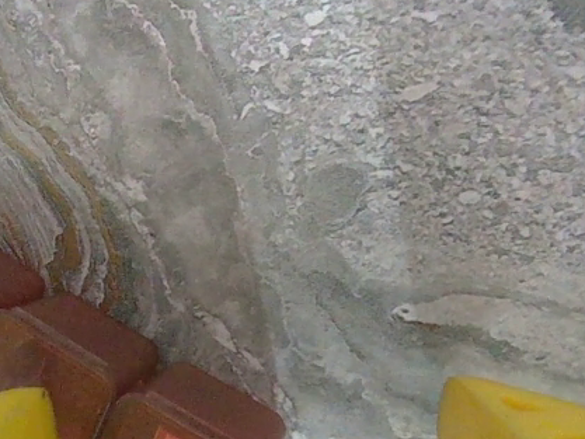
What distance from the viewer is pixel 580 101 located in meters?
0.094

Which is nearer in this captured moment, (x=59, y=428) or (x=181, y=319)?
(x=59, y=428)

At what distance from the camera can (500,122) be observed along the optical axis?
0.096 meters

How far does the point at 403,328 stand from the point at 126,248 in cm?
5.6

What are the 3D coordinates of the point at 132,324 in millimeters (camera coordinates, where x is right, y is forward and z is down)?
(-33, 112, 22)

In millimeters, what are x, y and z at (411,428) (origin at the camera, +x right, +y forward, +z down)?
(22, 104, 38)

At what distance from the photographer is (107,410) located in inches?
3.49

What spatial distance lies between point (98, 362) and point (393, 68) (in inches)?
2.84

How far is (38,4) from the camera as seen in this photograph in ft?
0.357

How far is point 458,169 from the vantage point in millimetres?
98

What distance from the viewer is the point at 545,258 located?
9.7 cm

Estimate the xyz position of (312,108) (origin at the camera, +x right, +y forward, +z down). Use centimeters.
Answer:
(0.3, 10.1, -2.0)

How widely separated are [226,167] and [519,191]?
0.052 meters

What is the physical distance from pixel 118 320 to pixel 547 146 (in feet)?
0.281

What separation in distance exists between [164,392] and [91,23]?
7.4 cm

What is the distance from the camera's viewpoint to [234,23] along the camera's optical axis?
0.102 m

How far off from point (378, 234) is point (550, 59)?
0.041m

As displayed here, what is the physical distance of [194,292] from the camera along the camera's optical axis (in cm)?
10.9

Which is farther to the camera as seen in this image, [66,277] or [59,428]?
[66,277]

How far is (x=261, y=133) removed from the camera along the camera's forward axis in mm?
103
